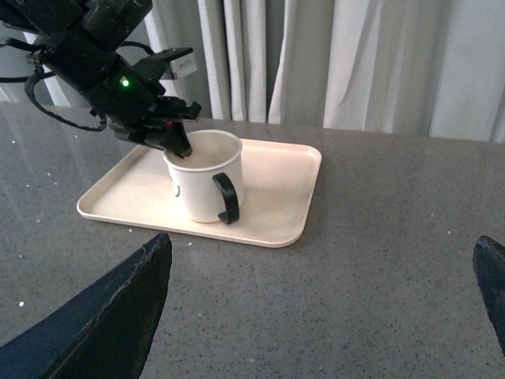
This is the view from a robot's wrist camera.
Q1. Fingertips: closer than 200 mm to the mug at (206, 178)?
A1. No.

